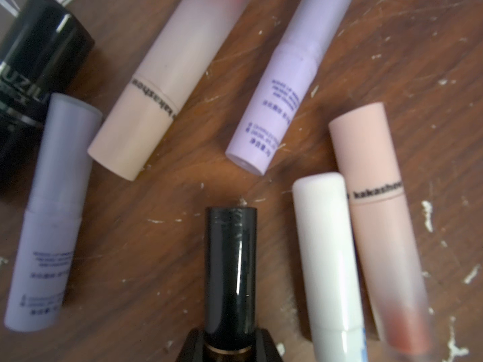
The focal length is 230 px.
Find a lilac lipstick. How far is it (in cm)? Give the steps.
Position in the image: (50, 214)
Edge pixels: (27, 332), (79, 100)
Size in pixels = √((79 - 27)² + (332 - 100)²) = 238 px
Physical size ≈ 8.3 cm
Distance = focal length · physical size / size in pixels = 230 · 8.3 / 238 = 8.0 cm
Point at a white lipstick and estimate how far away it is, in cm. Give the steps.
Position in the image: (330, 276)
Edge pixels: (304, 279), (357, 273)
Size in pixels = √((357 - 304)² + (279 - 273)²) = 53 px
Physical size ≈ 1.9 cm
Distance = focal length · physical size / size in pixels = 230 · 1.9 / 53 = 8.2 cm
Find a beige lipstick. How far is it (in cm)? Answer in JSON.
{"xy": [154, 91], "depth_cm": 7.9}
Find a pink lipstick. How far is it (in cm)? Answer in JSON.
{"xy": [381, 230], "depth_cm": 8.3}
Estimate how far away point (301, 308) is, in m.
0.099
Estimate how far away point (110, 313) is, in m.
0.098
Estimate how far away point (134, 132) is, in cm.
8.0
